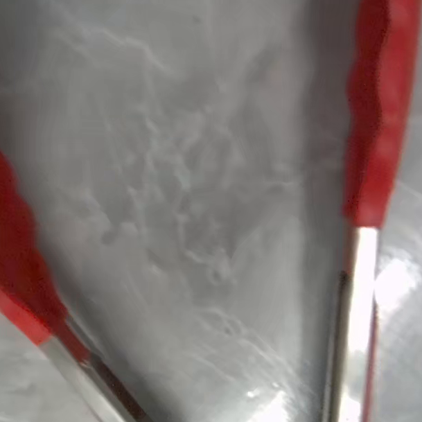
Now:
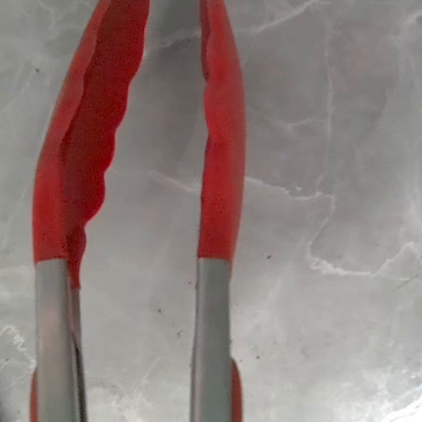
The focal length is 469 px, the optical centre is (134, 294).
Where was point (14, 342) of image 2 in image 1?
out of view
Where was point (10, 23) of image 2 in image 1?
out of view
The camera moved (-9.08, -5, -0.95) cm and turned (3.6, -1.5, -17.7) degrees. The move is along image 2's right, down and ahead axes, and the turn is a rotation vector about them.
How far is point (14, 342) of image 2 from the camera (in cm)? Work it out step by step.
Match in image 1: out of view, so can't triangulate
Depth ≈ 19.1 cm
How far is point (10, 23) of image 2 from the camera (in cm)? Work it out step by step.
Match in image 1: out of view, so can't triangulate
Depth ≈ 17.3 cm
